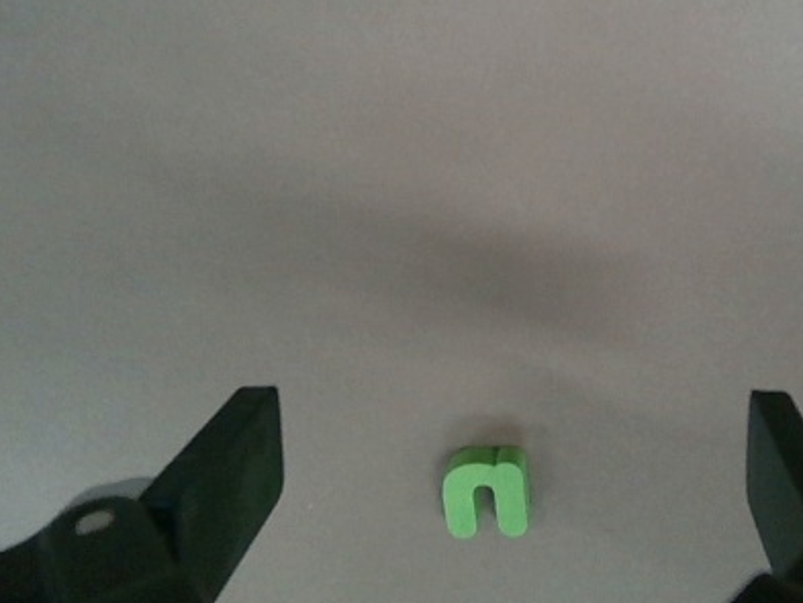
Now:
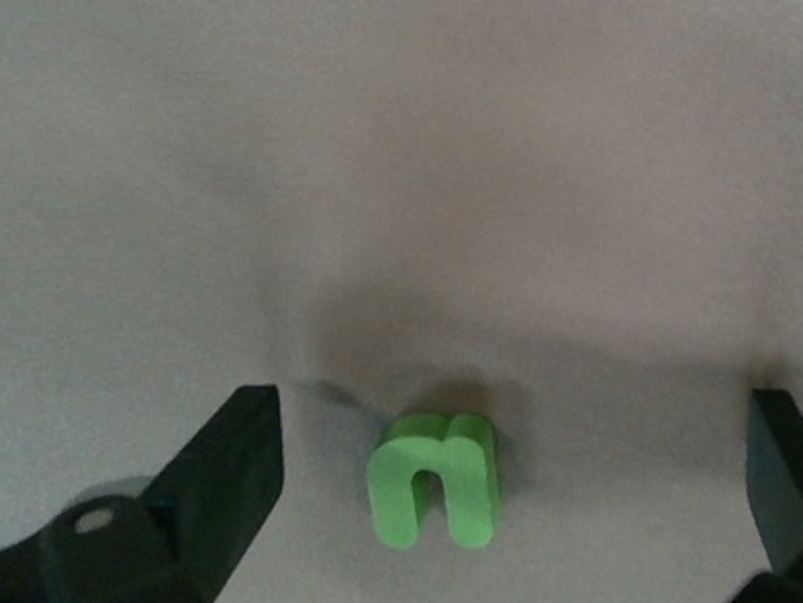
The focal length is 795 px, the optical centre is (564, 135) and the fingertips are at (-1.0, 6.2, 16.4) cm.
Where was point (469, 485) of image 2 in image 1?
[512, 493]
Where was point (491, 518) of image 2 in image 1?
[527, 515]
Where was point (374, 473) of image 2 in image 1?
[448, 489]
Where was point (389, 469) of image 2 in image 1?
[457, 486]
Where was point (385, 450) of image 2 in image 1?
[455, 473]
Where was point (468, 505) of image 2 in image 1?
[511, 507]
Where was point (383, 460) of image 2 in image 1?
[453, 481]
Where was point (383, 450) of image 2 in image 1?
[453, 474]
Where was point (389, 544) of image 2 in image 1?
[456, 535]
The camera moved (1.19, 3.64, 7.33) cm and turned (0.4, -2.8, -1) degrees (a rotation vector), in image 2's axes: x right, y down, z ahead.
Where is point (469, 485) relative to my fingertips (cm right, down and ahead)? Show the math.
In image 1: (512, 493)
Lens distortion: small
Without the rotation = (512, 493) rotated by (-0.4, 2.8, 1) degrees = (545, 498)
Parallax in x = 545 - 469 = 76 px
Pixels from centre = 545 - 564 = -19 px
Depth = (focal length * move right - pixels from centre * move ahead) / parallax = (795 * 1.19 - (-19) * 7.33) / 76 = (946.05 - (-139.27)) / 76 = 1085.32 / 76 = 14.3 cm
Right of the camera = (x - centre x) * depth / focal length = (469 - 564) * 14.3 / 795 = -1.7 cm
Down from the camera = (y - centre y) * depth / focal length = (485 - 135) * 14.3 / 795 = 6.3 cm
Offset = (right, down, depth) - fingertips = (-1.7, 6.3, 14.3) - (-1.0, 6.2, 16.4) = (-0.7, 0.1, -2.1) cm
Between the fingers? yes
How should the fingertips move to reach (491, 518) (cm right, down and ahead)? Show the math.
In image 1: (527, 515)
Lens distortion: small
Without the rotation = (527, 515) rotated by (-0.4, 2.8, 1) degrees = (559, 521)
Parallax in x = 559 - 491 = 68 px
Pixels from centre = 559 - 564 = -5 px
Depth = (focal length * move right - pixels from centre * move ahead) / parallax = (795 * 1.19 - (-5) * 7.33) / 68 = (946.05 - (-36.65)) / 68 = 982.7 / 68 = 14.5 cm
Right of the camera = (x - centre x) * depth / focal length = (491 - 564) * 14.5 / 795 = -1.3 cm
Down from the camera = (y - centre y) * depth / focal length = (518 - 135) * 14.5 / 795 = 7.0 cm
Offset = (right, down, depth) - fingertips = (-1.3, 7.0, 14.5) - (-1.0, 6.2, 16.4) = (-0.3, 0.8, -1.9) cm
Between the fingers? yes
